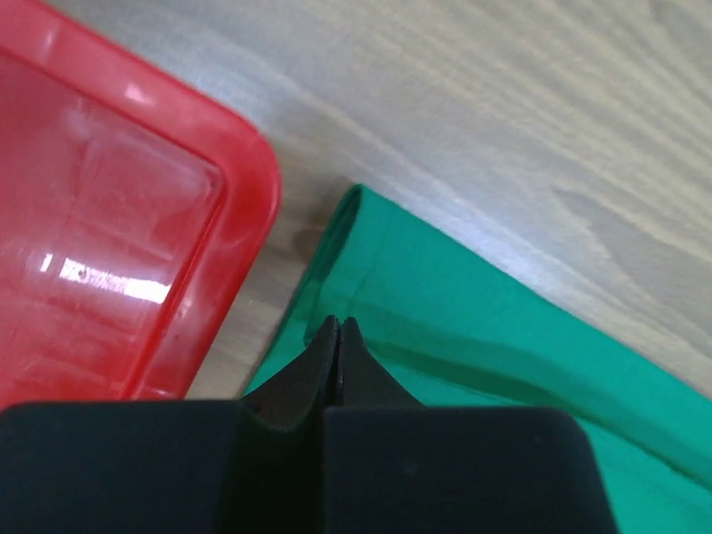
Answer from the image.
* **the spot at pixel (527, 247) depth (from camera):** 217 millimetres
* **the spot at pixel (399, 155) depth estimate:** 193 millimetres
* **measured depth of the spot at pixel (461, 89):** 191 millimetres
